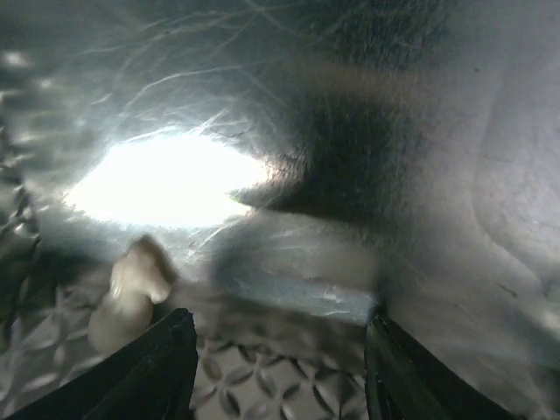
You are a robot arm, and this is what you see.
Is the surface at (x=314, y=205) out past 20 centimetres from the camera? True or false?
False.
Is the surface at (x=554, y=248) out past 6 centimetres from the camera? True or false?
True.
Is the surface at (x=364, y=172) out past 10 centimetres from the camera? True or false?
False.
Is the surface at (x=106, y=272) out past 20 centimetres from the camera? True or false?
False.
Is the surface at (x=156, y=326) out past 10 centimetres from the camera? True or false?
False.
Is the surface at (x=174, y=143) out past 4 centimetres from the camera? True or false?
True.
